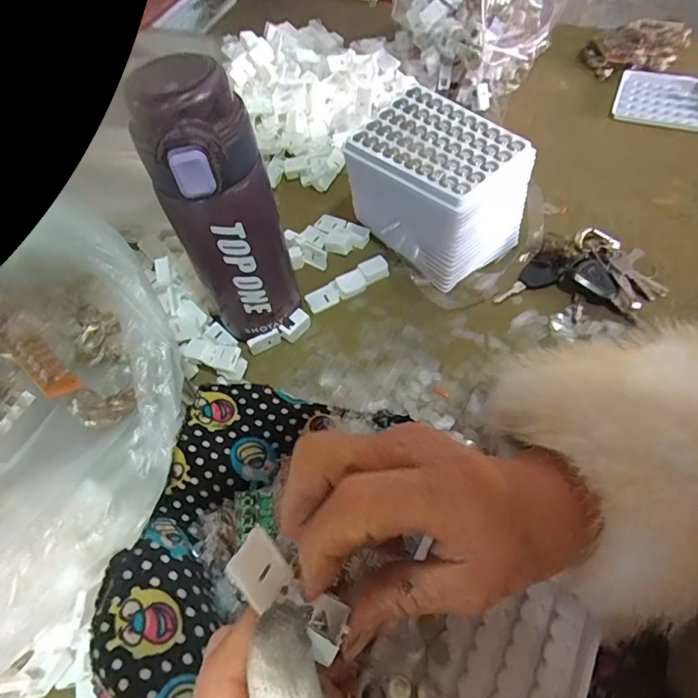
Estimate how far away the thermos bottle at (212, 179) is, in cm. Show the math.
Edges: (157, 58), (276, 326)
True size ≈ 20.2 cm
Size in the image = √((276 - 157)² + (326 - 58)²) = 293 px
Focal length ≈ 470 px
Distance from the camera = focal length × true size / size in the image = 470 × 20.2 / 293 = 32.4 cm
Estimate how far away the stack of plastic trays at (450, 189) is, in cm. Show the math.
Edges: (368, 121), (517, 244)
True size ≈ 16.7 cm
Size in the image = √((517 - 368)² + (244 - 121)²) = 193 px
Distance from the camera = focal length × true size / size in the image = 470 × 16.7 / 193 = 40.7 cm
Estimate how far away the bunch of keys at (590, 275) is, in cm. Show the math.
Edges: (494, 302), (666, 289)
True size ≈ 14.5 cm
Size in the image = √((666 - 494)² + (302 - 289)²) = 172 px
Distance from the camera = focal length × true size / size in the image = 470 × 14.5 / 172 = 39.6 cm
